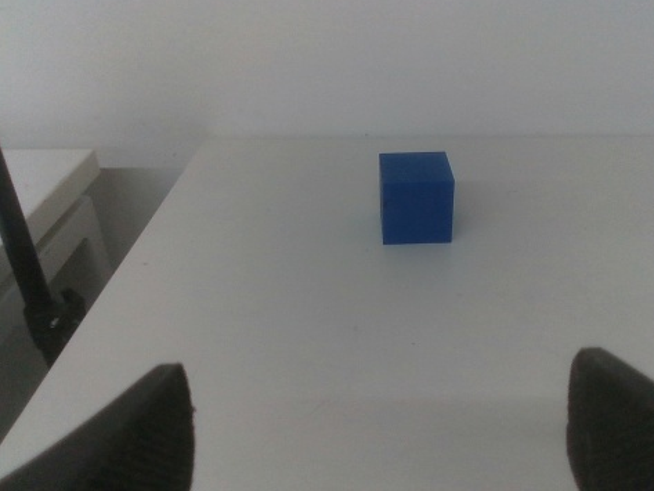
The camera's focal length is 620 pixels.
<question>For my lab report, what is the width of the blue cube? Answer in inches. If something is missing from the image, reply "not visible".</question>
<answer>2.0 inches.</answer>
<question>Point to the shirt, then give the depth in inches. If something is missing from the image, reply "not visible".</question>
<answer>not visible</answer>
